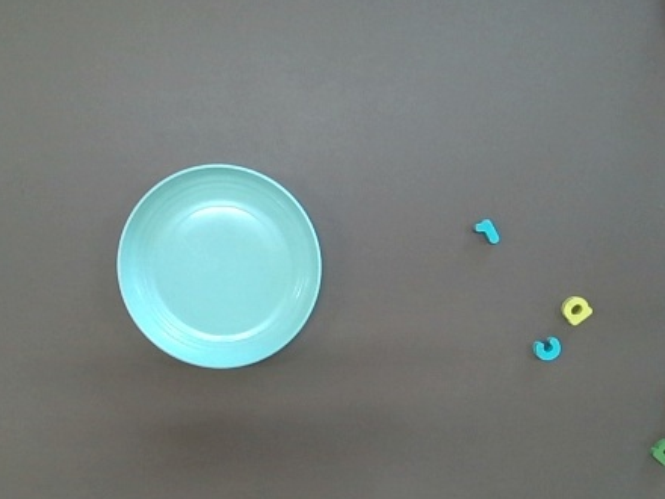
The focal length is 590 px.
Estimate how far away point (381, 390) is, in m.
0.609
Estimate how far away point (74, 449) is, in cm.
62.8
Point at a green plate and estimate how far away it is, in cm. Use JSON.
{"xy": [218, 244], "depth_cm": 58.3}
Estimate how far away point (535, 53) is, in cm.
55.0
